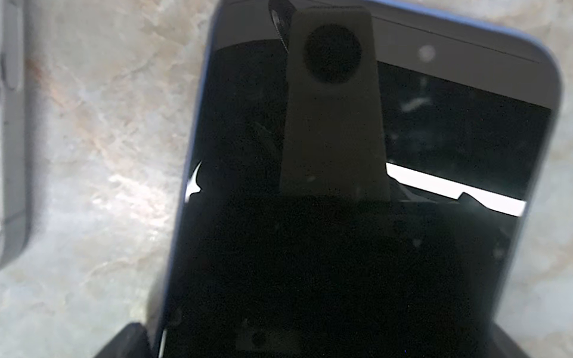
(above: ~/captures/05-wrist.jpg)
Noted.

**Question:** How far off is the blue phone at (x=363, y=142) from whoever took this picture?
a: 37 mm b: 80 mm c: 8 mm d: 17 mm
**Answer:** b

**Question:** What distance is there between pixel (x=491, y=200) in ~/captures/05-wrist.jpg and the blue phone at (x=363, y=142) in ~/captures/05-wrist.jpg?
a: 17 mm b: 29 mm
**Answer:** b

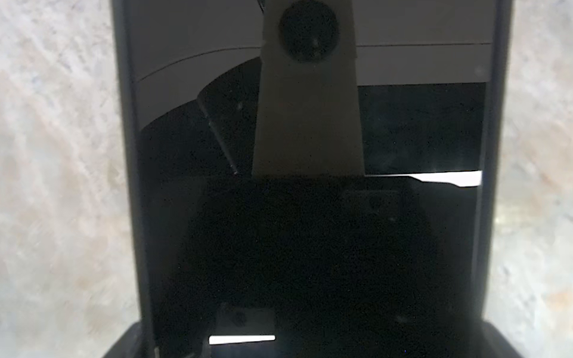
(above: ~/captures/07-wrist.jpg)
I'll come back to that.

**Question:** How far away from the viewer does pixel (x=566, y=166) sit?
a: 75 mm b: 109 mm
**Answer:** b

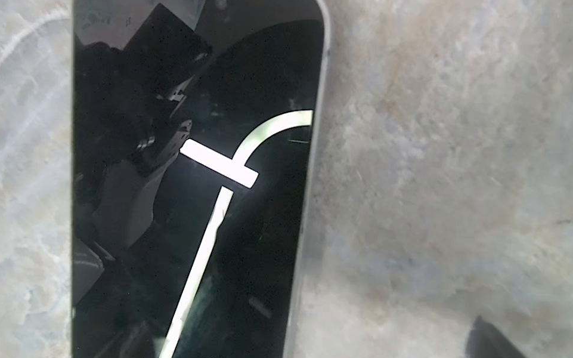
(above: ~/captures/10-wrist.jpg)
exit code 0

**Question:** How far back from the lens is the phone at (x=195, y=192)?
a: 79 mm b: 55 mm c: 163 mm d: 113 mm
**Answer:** d

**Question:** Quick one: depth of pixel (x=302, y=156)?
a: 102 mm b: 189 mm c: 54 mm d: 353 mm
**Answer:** a

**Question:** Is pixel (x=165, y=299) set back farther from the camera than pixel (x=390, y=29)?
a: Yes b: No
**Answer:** a

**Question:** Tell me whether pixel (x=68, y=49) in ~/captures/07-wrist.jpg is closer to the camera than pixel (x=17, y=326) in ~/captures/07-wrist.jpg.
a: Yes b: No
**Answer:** a

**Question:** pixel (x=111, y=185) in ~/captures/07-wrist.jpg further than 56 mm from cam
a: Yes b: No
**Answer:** a

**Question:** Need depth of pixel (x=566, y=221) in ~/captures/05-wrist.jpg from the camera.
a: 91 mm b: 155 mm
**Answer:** a

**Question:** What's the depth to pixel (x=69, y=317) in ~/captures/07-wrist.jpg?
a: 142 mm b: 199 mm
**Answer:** a

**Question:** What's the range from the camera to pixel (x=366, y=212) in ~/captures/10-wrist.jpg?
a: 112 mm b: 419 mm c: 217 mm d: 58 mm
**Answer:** a

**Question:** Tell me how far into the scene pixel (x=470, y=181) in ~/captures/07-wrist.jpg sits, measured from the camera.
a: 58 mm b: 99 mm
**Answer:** b

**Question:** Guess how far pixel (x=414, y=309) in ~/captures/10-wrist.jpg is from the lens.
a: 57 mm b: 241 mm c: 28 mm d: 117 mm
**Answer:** d

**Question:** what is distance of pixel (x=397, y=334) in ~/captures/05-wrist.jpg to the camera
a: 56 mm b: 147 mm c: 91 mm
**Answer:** c

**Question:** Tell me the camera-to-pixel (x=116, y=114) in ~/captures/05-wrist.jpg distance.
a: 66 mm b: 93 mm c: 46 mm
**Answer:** b

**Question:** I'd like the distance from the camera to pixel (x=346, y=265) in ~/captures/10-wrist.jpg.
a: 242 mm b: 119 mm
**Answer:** b

